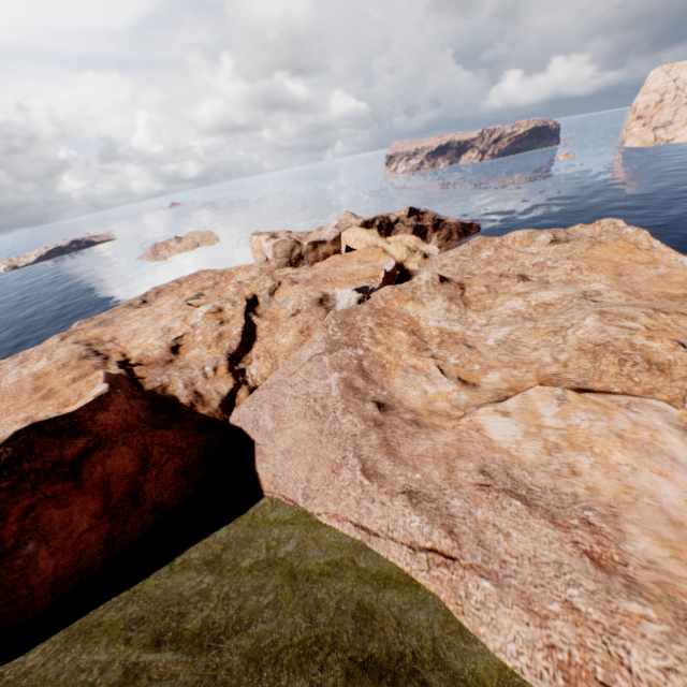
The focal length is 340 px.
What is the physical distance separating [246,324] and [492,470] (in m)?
29.9

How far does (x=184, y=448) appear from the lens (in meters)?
22.5

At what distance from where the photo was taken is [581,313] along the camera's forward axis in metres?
25.3

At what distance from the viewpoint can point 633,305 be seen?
961 inches

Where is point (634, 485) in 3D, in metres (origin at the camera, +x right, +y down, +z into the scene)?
(12.34, 6.02, 14.54)

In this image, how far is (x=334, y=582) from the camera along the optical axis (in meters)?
13.4

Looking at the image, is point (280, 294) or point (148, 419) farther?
point (280, 294)

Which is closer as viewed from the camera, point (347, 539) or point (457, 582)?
point (457, 582)

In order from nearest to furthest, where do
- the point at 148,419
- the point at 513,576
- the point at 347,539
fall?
the point at 513,576 < the point at 347,539 < the point at 148,419

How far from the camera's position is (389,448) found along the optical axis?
731 inches

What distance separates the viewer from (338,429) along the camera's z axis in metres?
20.9

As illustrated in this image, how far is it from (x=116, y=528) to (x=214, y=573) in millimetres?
6335

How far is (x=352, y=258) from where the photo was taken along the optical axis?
56188 mm

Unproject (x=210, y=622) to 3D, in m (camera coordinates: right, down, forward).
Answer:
(-4.47, 9.40, 11.59)

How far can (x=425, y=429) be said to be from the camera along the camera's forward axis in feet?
63.7

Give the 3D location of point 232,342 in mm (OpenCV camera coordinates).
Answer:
(-11391, -55, 35219)

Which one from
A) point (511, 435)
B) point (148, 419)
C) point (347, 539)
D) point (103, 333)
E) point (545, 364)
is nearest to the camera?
point (347, 539)

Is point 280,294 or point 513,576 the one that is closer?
point 513,576

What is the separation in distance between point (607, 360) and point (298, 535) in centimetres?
2051

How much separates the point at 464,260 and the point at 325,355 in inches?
1147

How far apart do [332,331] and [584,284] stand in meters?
23.2

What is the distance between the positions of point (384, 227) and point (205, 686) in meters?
75.4

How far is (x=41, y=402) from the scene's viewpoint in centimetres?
2559
